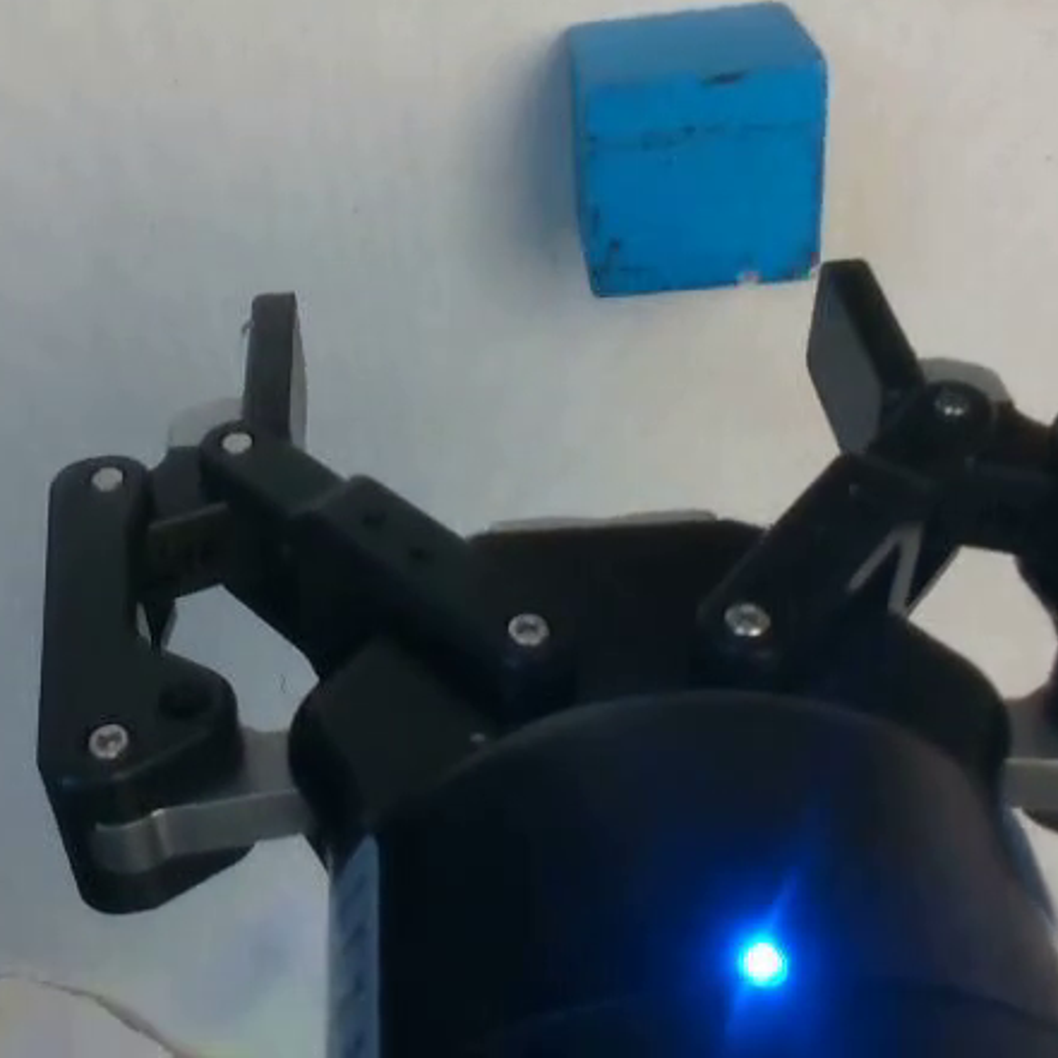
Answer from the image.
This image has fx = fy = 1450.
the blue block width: 0.051 m
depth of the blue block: 0.308 m
